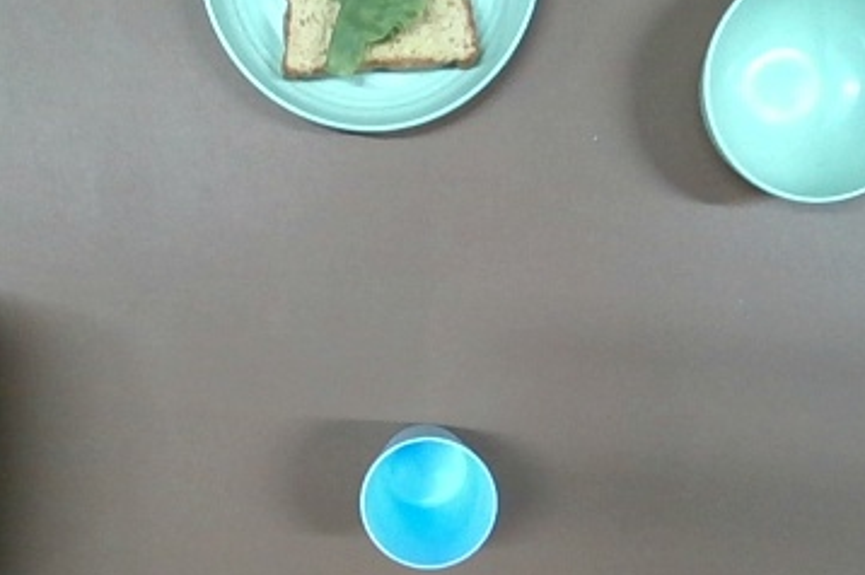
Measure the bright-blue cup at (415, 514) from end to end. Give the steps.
True size ≈ 8.2 cm
Opposite edges: (381, 549), (475, 455)
Size in pixels = √((475 - 381)² + (549 - 455)²) = 133 px
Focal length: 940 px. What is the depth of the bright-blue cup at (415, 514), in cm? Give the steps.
Distance from the camera = focal length × true size / size in pixels = 940 × 8.2 / 133 = 58.0 cm
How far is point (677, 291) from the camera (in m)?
0.594
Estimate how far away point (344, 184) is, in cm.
58.3
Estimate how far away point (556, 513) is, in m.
0.616
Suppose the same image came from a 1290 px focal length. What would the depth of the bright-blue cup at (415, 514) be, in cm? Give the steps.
Distance from the camera = focal length × true size / size in pixels = 1290 × 8.2 / 133 = 79.5 cm
